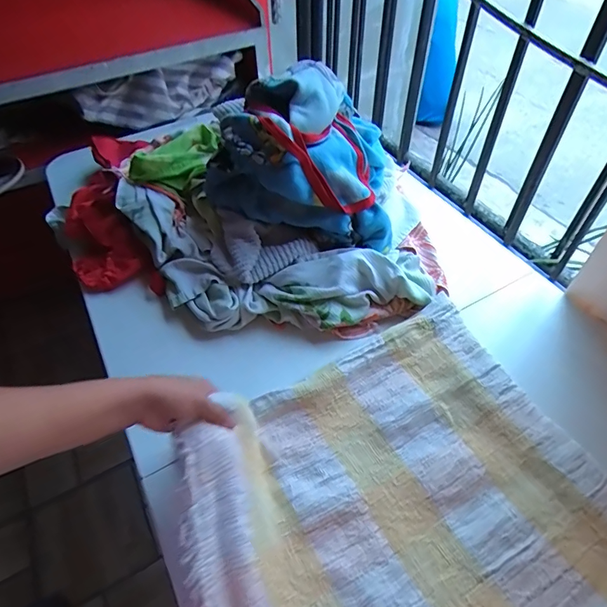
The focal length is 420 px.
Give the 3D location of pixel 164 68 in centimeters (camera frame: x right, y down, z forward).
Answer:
(-34.9, -58.9, 105.9)

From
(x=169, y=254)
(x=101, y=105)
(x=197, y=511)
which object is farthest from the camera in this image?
(x=101, y=105)

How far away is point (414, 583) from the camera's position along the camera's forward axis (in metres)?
0.466

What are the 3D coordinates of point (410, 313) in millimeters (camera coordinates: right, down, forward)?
(182, 18, 722)

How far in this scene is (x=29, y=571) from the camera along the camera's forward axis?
1116 mm

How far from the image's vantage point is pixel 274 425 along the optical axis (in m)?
0.588

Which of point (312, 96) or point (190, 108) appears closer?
point (312, 96)

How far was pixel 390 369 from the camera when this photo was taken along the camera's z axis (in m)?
0.639

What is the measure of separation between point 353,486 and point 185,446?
0.215 m

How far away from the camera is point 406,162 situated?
1043 millimetres

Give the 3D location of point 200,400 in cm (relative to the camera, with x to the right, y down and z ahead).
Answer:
(-11.8, 11.1, 48.5)

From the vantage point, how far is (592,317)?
28.70 inches

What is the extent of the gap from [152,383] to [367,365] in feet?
1.037

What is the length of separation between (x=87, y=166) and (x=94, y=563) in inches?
42.40

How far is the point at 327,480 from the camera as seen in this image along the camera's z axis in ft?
1.765

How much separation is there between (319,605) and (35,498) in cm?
118.8

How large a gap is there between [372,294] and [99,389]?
1.429 ft

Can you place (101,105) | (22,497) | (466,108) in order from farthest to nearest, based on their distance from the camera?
(466,108), (22,497), (101,105)

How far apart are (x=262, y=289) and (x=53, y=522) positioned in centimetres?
100.1

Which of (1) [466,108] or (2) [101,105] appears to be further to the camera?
(1) [466,108]

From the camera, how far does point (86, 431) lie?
43.0 centimetres

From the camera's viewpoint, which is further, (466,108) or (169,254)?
(466,108)

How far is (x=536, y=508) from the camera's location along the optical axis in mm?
513
